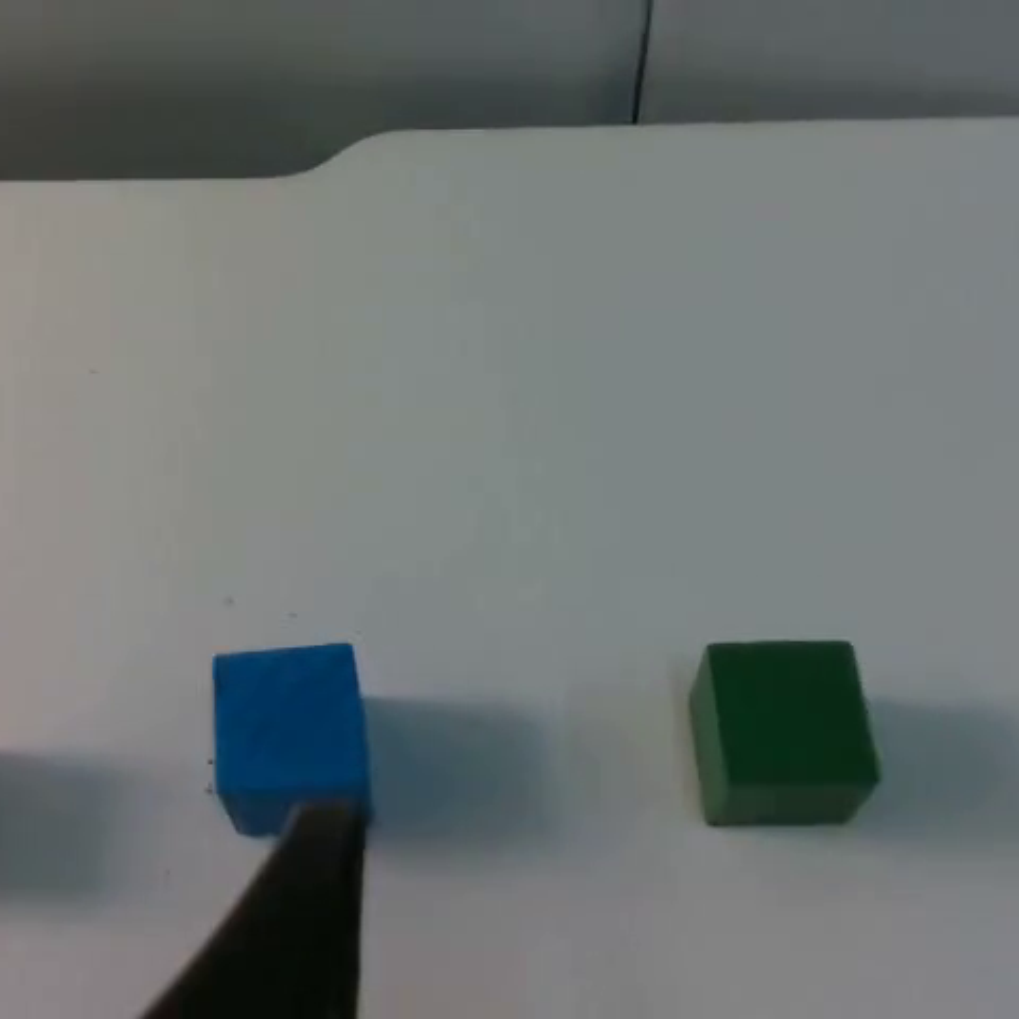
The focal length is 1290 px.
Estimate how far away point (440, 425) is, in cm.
55.3
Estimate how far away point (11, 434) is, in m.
0.558
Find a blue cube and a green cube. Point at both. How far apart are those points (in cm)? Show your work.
Blue cube: at (291, 741), depth ≈ 42.9 cm
Green cube: at (786, 754), depth ≈ 42.0 cm
Difference across the image ≈ 16.1 cm
Depth difference = 42.9 − 42.0 = 0.9 cm
Distance = √(difference across the image² + depth difference²) = √(16.1² + 0.9²) = 16.1 cm
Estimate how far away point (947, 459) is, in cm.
53.5
